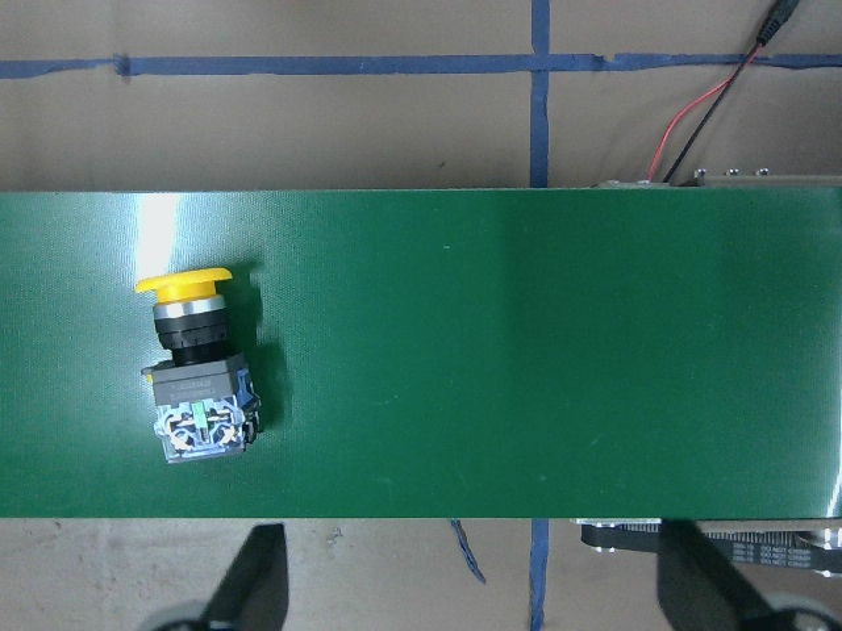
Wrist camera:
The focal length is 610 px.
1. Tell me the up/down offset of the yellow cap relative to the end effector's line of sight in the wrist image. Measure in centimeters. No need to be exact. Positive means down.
-6
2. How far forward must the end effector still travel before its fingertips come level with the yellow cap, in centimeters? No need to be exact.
11
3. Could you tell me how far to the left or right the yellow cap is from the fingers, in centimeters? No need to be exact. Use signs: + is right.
-11
